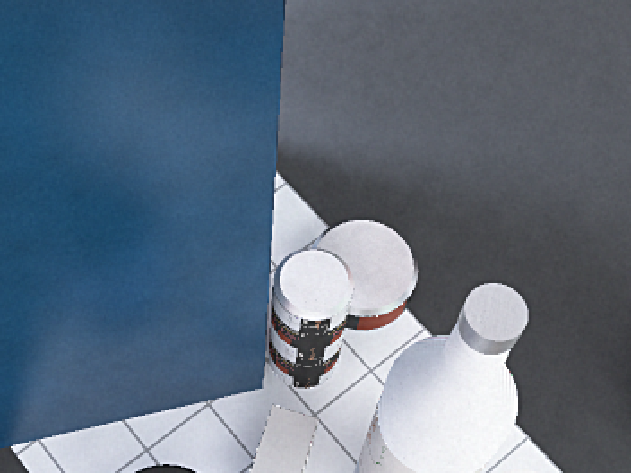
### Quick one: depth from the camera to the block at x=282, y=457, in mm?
715 mm.

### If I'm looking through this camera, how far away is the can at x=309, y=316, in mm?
The camera is 666 mm from the can at x=309, y=316.

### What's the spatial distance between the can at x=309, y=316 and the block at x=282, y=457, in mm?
Just about 115 mm.

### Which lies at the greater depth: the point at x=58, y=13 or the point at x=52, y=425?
The point at x=52, y=425 is the more distant one.

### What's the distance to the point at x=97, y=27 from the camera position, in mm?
Roughly 389 mm from the viewpoint.

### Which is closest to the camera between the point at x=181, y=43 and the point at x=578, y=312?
The point at x=181, y=43 is closer.

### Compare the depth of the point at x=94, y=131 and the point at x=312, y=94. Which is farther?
The point at x=312, y=94 sits farther back.

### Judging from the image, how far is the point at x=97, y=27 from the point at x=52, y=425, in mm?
approx 417 mm

